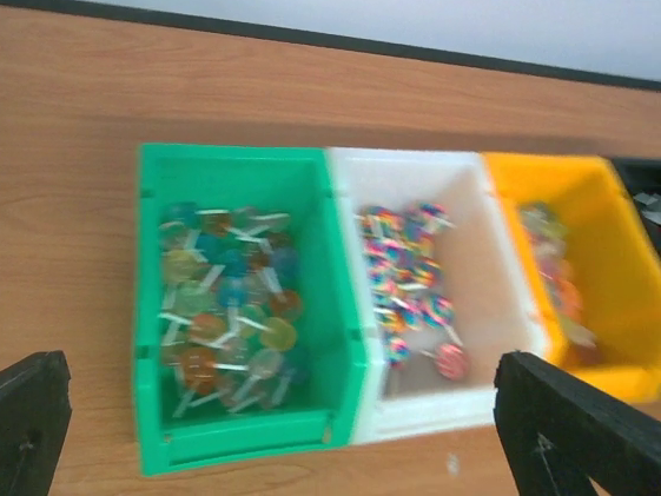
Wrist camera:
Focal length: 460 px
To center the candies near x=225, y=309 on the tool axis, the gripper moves 3.8cm left and 11.5cm down.
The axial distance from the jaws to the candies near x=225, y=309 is 18.2cm.
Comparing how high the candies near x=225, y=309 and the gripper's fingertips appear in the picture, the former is higher.
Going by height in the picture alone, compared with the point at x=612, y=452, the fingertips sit higher.
